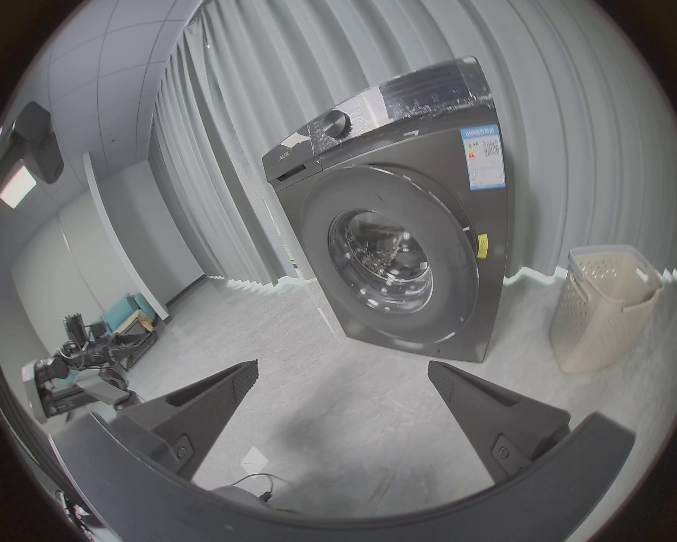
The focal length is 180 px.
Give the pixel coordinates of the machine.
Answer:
(403, 239)

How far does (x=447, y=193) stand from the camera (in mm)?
311

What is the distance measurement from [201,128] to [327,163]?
1.429 meters

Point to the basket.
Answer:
[607,303]

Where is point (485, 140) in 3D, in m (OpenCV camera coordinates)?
(0.248, -0.220, 0.216)

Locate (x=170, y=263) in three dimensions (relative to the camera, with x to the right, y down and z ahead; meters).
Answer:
(-3.323, -0.131, 2.821)

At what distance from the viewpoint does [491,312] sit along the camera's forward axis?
387 millimetres

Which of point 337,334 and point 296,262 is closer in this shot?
point 337,334

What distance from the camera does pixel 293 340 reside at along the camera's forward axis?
1005 mm

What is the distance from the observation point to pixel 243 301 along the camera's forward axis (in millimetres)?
1716

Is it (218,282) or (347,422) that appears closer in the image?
(347,422)

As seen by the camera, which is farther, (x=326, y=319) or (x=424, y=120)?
(x=326, y=319)

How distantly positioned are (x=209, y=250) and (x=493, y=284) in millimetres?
2697

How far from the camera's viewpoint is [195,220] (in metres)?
1.807

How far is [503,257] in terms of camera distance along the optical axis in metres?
0.307

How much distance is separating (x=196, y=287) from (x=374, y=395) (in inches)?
157.18

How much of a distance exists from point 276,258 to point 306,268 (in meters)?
0.307

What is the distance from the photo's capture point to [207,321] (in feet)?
5.345

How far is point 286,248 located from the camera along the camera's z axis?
1.467 m
